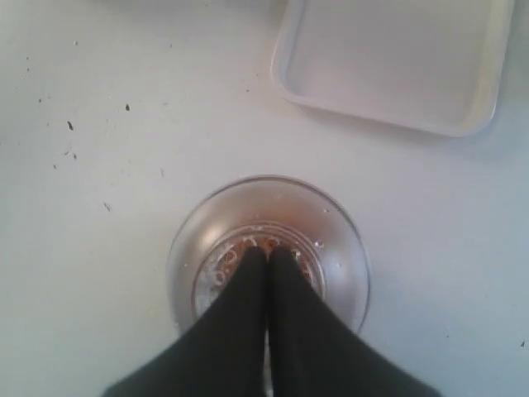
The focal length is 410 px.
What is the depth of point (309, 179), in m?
0.328
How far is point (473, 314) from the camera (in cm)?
29.9
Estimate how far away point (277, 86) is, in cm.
34.0
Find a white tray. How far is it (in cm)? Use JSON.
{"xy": [414, 64], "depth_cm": 33.2}
